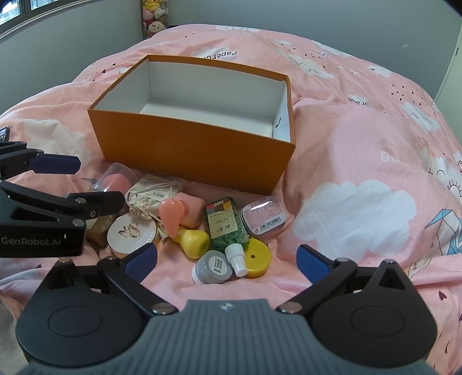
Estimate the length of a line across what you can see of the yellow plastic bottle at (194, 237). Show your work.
Real size ~ 3.6 cm
Endpoints: (183, 249), (202, 230)
Apparent size = sqrt((202 - 183)**2 + (249 - 230)**2) = 27 px
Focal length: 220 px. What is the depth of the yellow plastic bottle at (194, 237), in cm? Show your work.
Depth = focal length * real size / apparent size = 220 * 3.6 / 27 = 29.3 cm
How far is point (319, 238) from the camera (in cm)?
25.7
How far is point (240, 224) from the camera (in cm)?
27.9
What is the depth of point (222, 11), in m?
1.558
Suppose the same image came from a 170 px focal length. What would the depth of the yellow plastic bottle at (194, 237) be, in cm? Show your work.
Depth = focal length * real size / apparent size = 170 * 3.6 / 27 = 22.7 cm
